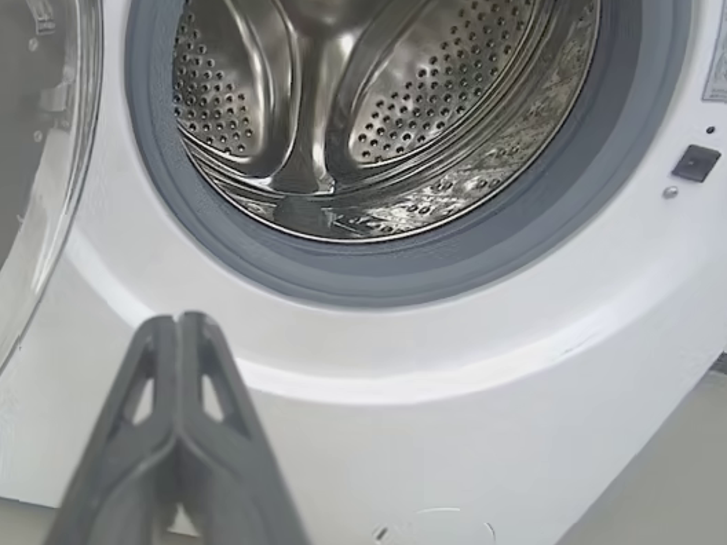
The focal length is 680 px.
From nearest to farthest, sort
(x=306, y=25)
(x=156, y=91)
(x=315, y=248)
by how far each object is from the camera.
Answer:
1. (x=156, y=91)
2. (x=315, y=248)
3. (x=306, y=25)

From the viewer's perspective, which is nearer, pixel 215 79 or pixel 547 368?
pixel 547 368

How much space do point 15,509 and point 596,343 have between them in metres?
0.54

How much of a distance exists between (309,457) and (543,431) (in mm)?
192

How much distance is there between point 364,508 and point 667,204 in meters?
0.35

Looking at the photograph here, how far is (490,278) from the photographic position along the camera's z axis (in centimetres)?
53.7

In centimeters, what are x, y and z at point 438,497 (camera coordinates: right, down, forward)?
(6.5, 20.2, 63.5)

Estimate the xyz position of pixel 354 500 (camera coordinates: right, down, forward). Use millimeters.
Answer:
(-8, 207, 627)

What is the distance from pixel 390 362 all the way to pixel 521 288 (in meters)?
0.11

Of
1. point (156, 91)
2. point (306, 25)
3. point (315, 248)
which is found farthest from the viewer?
point (306, 25)

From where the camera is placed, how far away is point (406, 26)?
813 millimetres

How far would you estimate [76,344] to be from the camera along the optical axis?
495 millimetres

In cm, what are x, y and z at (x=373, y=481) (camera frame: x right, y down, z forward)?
(0.8, 18.4, 61.4)

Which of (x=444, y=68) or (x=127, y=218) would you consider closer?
(x=127, y=218)

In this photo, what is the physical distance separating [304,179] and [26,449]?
492mm

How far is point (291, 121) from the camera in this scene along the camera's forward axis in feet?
2.78

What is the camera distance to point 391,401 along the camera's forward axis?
22.21 inches

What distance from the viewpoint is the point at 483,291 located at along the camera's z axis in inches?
21.31

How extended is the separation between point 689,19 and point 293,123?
0.48 meters

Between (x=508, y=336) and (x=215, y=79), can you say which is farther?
(x=215, y=79)

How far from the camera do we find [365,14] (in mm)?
801

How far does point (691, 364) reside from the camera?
58.0 centimetres

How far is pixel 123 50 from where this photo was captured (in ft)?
1.34
